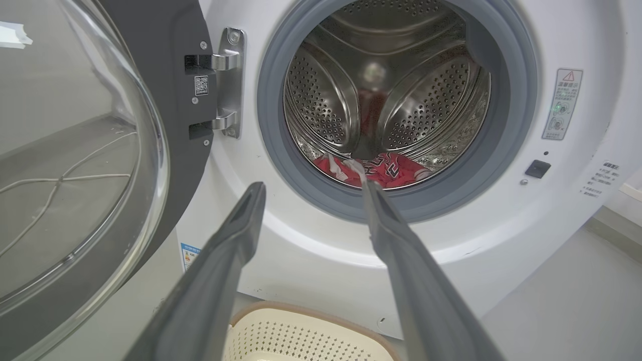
- the depth at the spot at pixel column 94, row 253 in inches? Answer in JSON.
- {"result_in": 8.9}
- the depth at the spot at pixel column 121, row 264 in inches? Answer in JSON.
- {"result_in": 8.3}
- the depth at the spot at pixel column 336, row 250 in inches? Answer in JSON.
- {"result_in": 17.4}
- the depth at the spot at pixel column 187, row 123 in inches? Answer in JSON.
- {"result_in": 10.7}
